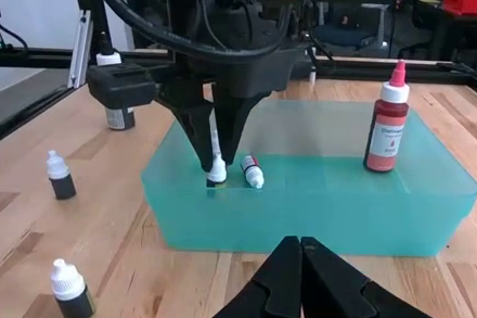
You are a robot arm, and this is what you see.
- Where is the bottle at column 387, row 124 vertically in the frame compared to the translucent green tray at column 389, row 214, up or down?
A: up
B: down
- A
- Does the bottle stay within the width that fits between gripper fingers opened to 10 millimeters?
A: Yes
B: No
- B
